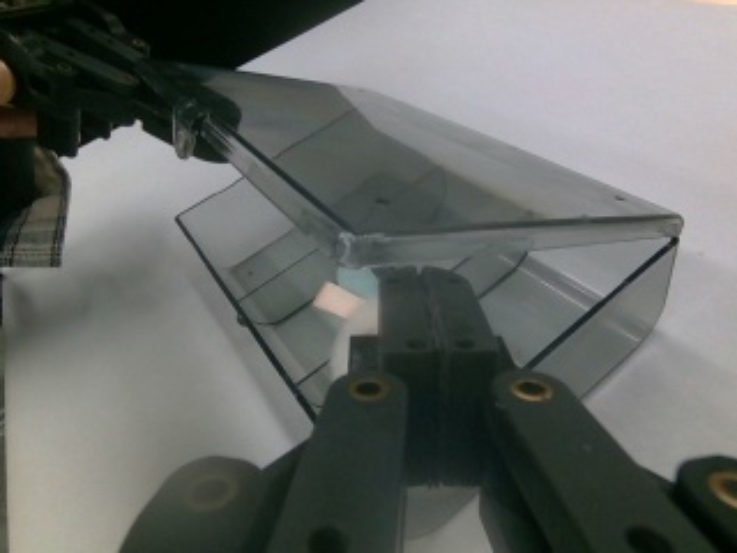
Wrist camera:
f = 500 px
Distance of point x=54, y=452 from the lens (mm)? Roughly 225 millimetres.
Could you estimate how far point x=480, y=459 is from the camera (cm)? Close to 7.8 centimetres.
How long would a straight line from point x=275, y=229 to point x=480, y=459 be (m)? Close to 0.223 metres.
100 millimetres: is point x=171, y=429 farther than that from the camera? yes
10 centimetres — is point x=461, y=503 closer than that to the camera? no
